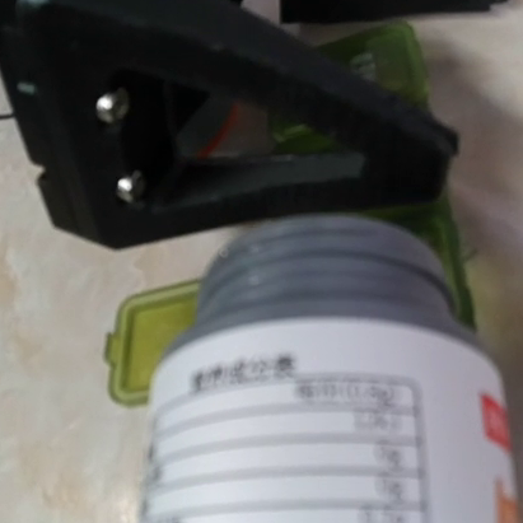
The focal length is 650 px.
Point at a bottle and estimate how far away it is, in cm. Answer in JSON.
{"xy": [328, 410], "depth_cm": 6.7}
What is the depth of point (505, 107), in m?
0.167
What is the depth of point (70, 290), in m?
0.198
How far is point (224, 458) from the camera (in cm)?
6.7
